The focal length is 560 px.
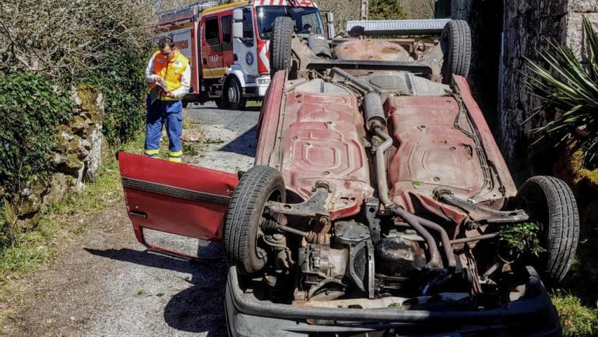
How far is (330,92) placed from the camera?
569 cm

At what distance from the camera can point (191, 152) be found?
28.2 ft

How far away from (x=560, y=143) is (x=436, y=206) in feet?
7.64

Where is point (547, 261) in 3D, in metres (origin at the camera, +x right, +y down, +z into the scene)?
(1.55, 0.58, 3.53)

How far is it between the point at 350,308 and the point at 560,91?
3361 mm

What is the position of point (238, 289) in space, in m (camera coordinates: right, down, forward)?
(-0.35, 0.71, 3.31)

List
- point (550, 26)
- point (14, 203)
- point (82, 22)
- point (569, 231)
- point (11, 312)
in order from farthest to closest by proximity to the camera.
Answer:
point (82, 22) → point (550, 26) → point (14, 203) → point (11, 312) → point (569, 231)

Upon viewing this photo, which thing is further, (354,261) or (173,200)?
(173,200)

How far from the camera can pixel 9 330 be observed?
398cm

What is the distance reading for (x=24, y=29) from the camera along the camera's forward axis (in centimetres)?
666

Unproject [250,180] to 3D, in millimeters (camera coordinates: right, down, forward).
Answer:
(-311, 78, 3604)

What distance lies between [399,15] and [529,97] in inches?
697

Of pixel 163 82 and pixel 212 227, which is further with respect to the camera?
pixel 163 82

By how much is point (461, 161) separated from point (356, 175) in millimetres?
856

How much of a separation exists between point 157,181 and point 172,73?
8.48ft

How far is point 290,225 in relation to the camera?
4062 mm

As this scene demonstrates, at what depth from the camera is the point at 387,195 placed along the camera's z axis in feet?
13.4

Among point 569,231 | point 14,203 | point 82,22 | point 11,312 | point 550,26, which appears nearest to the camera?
point 569,231

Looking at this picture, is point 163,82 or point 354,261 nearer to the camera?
point 354,261

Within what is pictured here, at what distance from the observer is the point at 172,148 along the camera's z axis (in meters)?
6.78

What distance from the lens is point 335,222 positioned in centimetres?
394

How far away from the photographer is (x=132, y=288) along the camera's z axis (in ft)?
15.1

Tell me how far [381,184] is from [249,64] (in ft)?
32.4
